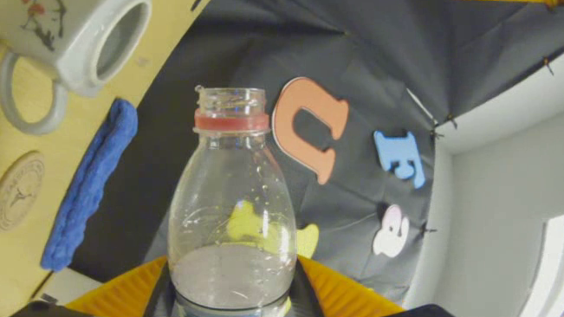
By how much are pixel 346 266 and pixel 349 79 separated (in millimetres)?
875

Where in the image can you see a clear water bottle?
(231,207)

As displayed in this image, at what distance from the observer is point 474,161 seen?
2.520 meters

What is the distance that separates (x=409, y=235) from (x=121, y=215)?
1.262 m

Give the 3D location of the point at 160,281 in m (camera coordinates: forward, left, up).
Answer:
(0.106, 0.052, -0.065)

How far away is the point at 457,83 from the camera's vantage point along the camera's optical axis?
1.293 metres

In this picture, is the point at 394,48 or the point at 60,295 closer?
the point at 60,295

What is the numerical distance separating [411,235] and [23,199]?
4.838 feet

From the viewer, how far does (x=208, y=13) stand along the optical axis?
82.8 centimetres

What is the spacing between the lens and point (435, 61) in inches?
46.27

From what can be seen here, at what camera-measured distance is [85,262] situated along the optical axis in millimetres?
517

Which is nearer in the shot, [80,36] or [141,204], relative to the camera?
[80,36]

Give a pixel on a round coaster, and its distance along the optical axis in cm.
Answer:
(16, 192), 16.1 cm

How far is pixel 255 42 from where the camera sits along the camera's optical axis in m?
0.896

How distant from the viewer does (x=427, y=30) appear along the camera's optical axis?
99.4 cm

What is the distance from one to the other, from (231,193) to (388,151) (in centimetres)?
126.5

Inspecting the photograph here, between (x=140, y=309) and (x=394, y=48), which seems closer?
(x=140, y=309)

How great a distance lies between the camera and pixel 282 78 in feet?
3.056

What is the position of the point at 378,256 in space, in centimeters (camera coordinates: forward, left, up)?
(108.5, -42.5, -48.0)
